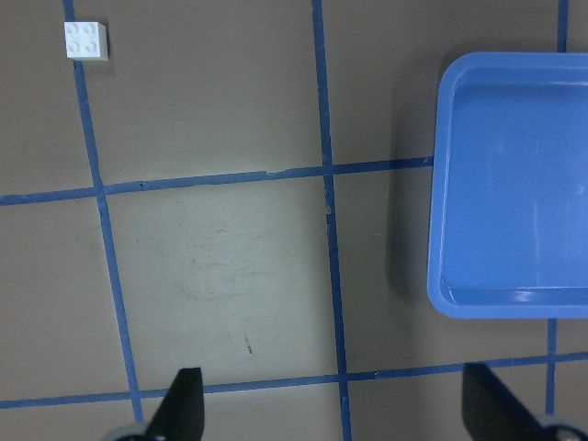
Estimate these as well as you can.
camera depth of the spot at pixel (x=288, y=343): 482 mm
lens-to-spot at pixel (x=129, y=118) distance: 434 mm
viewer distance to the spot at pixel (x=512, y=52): 395 mm
